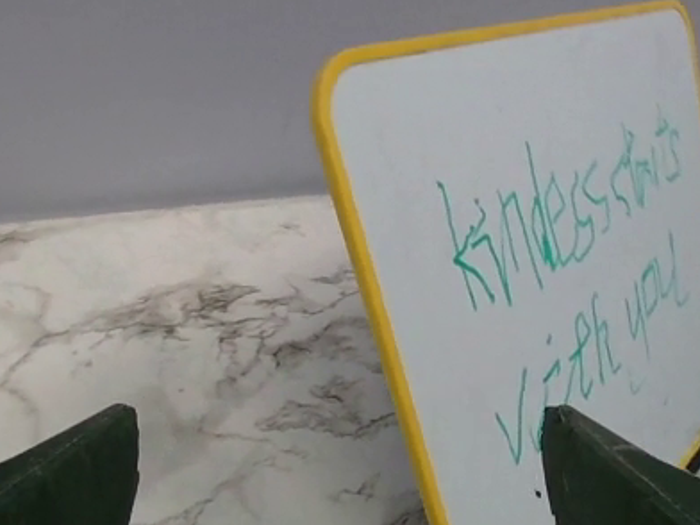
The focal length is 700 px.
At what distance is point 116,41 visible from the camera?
1.233 feet

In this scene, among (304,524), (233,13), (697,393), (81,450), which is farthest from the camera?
(697,393)

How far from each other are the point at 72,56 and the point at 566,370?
29.7cm

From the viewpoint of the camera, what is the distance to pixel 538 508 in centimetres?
31.8

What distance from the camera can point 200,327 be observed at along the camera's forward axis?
0.422 m

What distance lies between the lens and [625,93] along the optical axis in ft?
1.328

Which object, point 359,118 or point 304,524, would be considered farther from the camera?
point 304,524

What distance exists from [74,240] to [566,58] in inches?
11.94

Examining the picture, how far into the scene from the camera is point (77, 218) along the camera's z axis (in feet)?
1.479

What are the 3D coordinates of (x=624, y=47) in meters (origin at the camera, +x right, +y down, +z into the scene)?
(0.157, -0.122, 0.407)

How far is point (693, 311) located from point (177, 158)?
0.349 m

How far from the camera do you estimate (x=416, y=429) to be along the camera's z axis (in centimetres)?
26.9

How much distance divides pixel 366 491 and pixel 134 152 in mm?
247

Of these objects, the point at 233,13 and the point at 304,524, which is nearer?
the point at 304,524

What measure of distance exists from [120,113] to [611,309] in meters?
0.297

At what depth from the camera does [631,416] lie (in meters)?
0.385

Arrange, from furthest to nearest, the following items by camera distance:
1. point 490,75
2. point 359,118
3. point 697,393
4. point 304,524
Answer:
point 697,393 → point 304,524 → point 490,75 → point 359,118

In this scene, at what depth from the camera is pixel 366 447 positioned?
0.400m

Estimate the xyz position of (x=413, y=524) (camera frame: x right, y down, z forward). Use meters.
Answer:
(0.035, 0.145, 0.374)

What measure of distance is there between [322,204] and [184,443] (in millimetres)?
227

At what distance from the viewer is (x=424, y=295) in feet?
0.909

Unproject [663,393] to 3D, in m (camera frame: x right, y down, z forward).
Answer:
(0.191, 0.080, 0.414)

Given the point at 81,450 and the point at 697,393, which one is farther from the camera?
the point at 697,393
